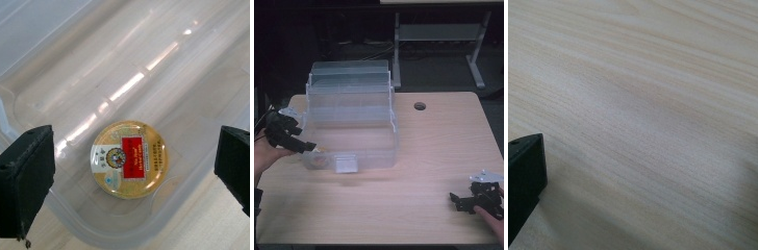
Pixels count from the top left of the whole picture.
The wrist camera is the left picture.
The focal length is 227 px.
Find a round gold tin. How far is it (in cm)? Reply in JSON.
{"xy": [128, 158], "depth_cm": 20.0}
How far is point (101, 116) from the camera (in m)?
0.240
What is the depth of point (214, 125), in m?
0.234
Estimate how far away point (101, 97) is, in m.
0.246
